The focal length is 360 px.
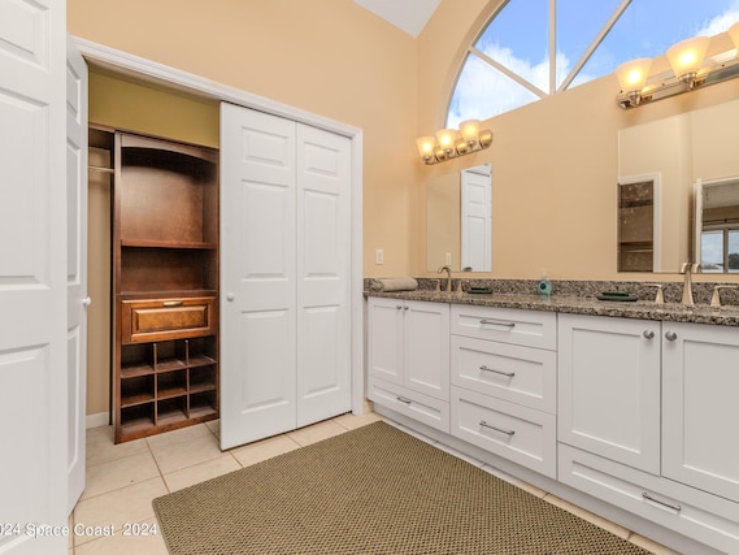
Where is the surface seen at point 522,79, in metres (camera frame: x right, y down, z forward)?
(1.11, -1.43, 2.51)

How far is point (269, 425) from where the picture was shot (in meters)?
2.40

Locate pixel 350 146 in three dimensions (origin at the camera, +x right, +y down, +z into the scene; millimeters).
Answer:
(-144, -1024, 2787)

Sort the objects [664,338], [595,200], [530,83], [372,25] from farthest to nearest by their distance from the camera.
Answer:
[372,25], [530,83], [595,200], [664,338]

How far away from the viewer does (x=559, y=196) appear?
7.33ft

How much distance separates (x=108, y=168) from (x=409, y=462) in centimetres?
279

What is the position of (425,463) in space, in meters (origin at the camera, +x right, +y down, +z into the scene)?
(0.33, 1.07, 2.03)

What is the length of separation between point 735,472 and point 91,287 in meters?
3.55

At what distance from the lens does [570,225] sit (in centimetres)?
218

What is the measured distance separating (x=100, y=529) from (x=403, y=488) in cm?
133

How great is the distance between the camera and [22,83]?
1.27 m

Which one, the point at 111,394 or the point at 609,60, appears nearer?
the point at 609,60

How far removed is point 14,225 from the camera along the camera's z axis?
1262mm

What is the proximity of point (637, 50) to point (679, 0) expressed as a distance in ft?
0.87

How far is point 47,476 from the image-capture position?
52.8 inches

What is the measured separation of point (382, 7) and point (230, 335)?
9.25ft

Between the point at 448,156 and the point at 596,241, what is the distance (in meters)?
1.33

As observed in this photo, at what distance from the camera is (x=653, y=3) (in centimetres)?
192

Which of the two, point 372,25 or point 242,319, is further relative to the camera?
point 372,25

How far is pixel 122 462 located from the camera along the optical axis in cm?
216

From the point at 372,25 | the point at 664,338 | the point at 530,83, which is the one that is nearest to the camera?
the point at 664,338

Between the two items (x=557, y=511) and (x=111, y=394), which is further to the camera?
(x=111, y=394)

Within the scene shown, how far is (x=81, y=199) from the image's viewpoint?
179 cm
